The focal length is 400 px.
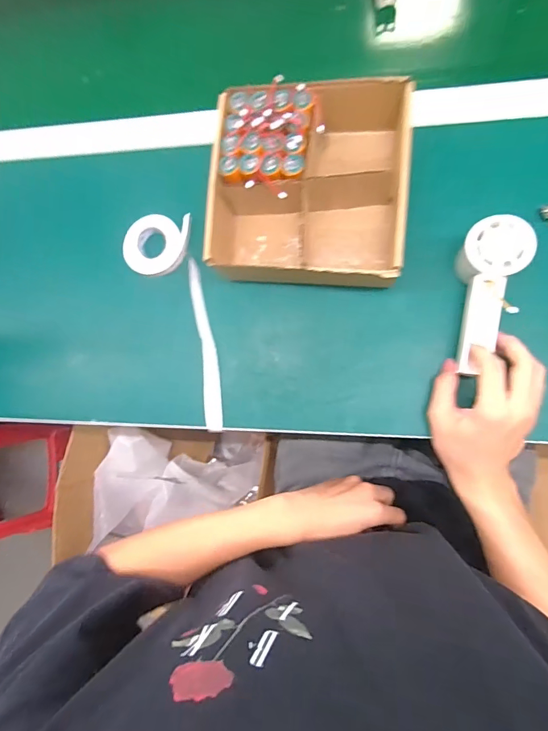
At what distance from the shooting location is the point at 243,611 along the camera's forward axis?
29.0cm

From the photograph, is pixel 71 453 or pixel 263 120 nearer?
pixel 263 120

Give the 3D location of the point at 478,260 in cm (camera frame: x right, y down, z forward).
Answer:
(19.6, -10.1, 38.5)

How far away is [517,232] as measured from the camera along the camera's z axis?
1.224 feet

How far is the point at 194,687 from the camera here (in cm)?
22.7

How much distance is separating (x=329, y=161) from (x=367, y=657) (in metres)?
0.479

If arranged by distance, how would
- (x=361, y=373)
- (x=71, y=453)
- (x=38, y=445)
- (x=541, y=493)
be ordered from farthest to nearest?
(x=38, y=445)
(x=541, y=493)
(x=71, y=453)
(x=361, y=373)

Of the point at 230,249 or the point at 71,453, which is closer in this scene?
the point at 230,249

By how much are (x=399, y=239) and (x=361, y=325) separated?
11.1 cm

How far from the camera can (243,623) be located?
27.5 cm

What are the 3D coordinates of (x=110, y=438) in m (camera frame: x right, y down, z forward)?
(-0.382, 0.171, 0.939)

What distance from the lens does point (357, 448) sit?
62.9 centimetres

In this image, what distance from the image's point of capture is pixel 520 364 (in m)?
0.370

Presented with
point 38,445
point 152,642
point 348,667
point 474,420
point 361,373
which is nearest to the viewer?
point 348,667

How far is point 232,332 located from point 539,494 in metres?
0.908

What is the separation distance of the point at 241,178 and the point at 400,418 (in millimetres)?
302

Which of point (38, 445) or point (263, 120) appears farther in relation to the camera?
point (38, 445)

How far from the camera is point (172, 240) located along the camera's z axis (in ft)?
1.598

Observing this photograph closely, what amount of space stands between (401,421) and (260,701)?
0.931 ft

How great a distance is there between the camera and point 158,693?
0.230 m

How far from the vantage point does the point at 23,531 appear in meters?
1.077

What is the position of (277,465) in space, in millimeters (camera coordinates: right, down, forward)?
(6, 173, 693)

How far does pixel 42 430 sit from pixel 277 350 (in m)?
0.984
